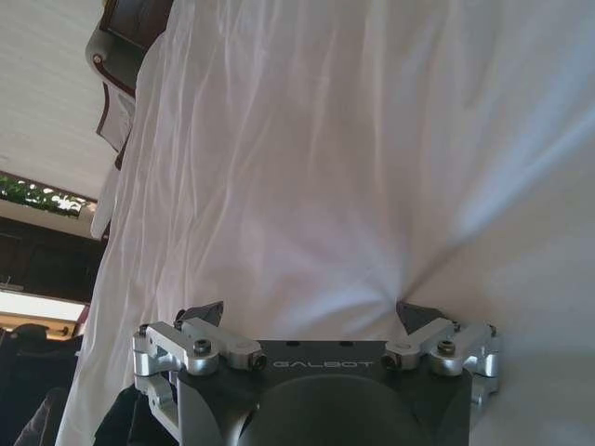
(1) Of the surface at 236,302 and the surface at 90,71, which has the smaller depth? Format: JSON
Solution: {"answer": "surface at 236,302"}
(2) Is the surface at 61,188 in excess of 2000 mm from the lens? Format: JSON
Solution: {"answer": true}
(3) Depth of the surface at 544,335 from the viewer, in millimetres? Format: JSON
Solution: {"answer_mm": 122}
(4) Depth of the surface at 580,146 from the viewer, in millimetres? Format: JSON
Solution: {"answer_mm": 129}
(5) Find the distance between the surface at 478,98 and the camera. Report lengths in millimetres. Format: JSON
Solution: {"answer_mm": 168}
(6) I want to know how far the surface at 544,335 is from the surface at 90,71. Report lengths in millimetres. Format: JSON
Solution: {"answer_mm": 3707}
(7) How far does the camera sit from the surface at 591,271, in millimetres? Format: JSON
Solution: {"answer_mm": 117}
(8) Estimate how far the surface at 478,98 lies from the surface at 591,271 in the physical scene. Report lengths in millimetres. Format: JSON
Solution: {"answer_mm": 91}
